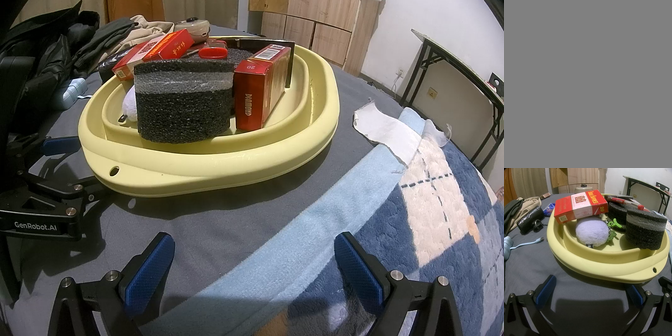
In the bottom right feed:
(1) How much larger is the depth of the black foil-wrapped roll at (530, 219) than that of the pale yellow basin at (603, 263)? (in cm)
Solution: 8.1
(2) How much larger is the depth of the green charm at (614, 223) than that of the red cigarette box at (580, 206)? (in cm)
Solution: 2.2
(3) How much larger is the depth of point (577, 232) than that of point (611, 256)? (in cm)
Solution: 3.2
(4) How much larger is the depth of point (556, 198) than that of the lilac plush ball at (592, 232)? (in cm)
Solution: 21.6
(5) I'm trying to tell which is farther from the camera, point (573, 258) or point (604, 193).
Solution: point (604, 193)
